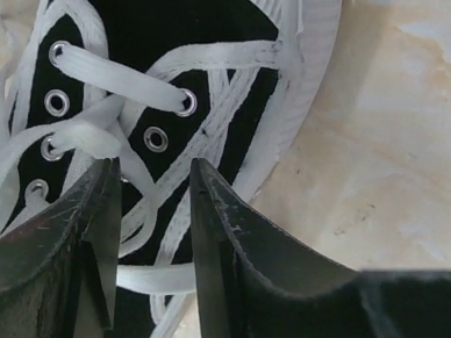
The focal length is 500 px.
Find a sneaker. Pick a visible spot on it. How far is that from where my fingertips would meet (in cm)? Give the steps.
Where the fingertips would meet: at (151, 168), depth ≈ 14.9 cm
Sneaker: at (166, 72), depth ≈ 15.1 cm
Forward = object depth − fingertip depth = 15.1 − 14.9 = 0.2 cm
Right of the fingertips ≈ 0.4 cm
Down from the fingertips ≈ -2.8 cm
Distance = √(forward² + right² + down²) = √(0.2² + 0.4² + (-2.8)²) = 2.8 cm
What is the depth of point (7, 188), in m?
0.156
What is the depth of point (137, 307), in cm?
16.8
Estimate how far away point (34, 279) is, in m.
0.064
